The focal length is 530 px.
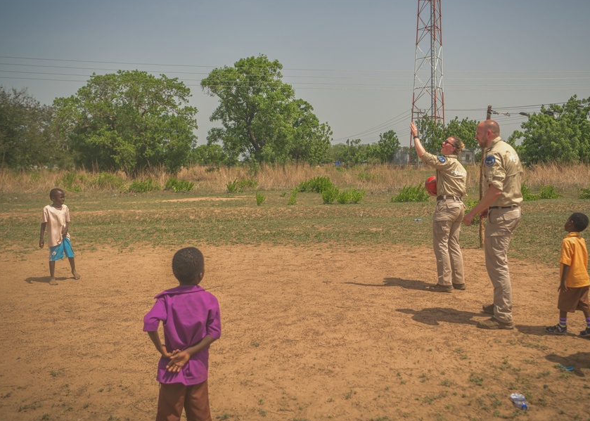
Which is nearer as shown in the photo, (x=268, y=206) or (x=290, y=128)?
(x=268, y=206)

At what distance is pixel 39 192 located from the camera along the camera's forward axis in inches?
1208

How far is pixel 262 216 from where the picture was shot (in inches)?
720

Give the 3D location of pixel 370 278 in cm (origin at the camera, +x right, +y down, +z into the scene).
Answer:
(123, 110, 863)

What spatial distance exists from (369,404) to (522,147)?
4252 centimetres

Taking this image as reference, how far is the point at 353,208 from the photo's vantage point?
20313 mm

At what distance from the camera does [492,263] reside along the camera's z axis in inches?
235

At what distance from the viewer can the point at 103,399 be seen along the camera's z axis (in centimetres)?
453

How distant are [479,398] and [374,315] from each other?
2.30 metres

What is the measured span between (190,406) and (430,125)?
51.8 m

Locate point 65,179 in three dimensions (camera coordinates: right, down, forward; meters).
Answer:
(-13.36, -1.81, 31.22)

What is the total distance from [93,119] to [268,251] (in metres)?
37.4

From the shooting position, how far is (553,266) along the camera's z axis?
30.6ft

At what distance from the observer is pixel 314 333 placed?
19.8ft

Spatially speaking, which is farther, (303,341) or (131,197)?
(131,197)

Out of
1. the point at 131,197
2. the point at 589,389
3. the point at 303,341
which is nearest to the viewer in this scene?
the point at 589,389

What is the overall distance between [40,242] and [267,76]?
43.7m

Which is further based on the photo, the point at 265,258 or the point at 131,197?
the point at 131,197

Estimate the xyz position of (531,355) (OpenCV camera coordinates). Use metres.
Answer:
(2.34, 1.43, 5.25)

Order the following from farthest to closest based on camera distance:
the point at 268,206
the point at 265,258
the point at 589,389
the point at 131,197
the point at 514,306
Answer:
the point at 131,197
the point at 268,206
the point at 265,258
the point at 514,306
the point at 589,389

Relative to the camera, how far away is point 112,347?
5.73m

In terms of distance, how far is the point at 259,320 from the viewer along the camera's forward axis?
21.4ft

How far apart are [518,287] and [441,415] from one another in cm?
433
